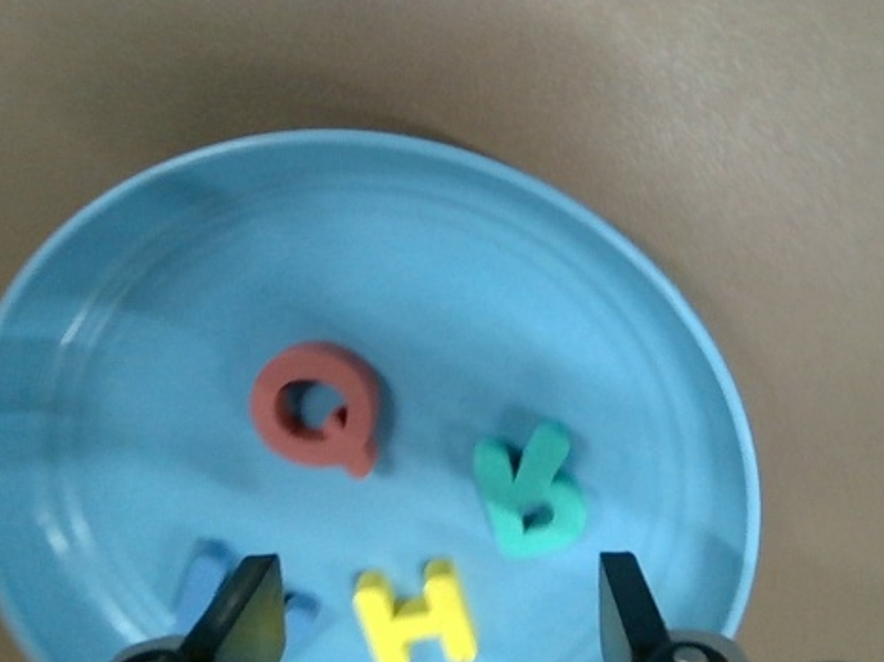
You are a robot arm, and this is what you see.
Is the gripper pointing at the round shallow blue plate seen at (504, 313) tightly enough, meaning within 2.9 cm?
No.
